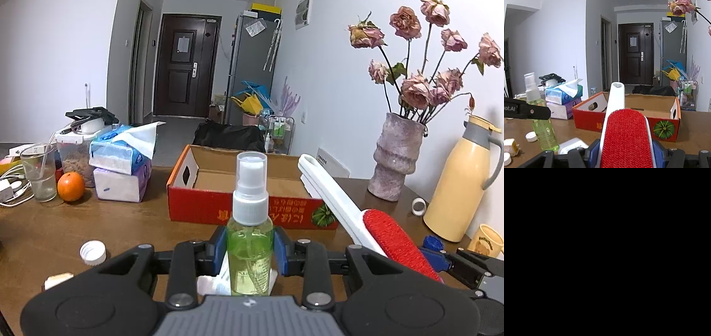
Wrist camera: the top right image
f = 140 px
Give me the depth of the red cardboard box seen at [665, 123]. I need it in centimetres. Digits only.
33.8

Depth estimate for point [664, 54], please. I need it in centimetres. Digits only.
278.4

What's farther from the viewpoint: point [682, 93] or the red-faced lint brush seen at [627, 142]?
point [682, 93]

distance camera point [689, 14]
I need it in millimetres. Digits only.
2168

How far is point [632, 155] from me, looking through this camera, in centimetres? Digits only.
10.0

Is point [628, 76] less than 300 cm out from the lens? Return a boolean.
false

